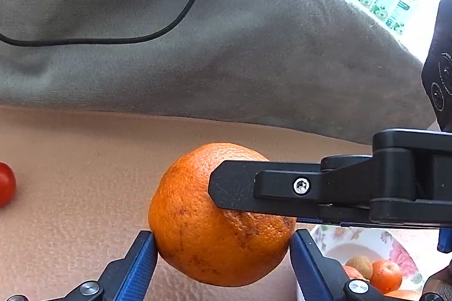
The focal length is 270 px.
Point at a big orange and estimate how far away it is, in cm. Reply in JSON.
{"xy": [223, 248], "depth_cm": 10.3}
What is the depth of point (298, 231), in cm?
11.3
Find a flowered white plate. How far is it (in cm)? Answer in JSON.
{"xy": [339, 244], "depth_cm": 22.2}
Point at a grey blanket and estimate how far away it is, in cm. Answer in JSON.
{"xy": [272, 46], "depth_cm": 21.4}
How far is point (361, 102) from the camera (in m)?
0.322
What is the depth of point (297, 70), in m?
0.246
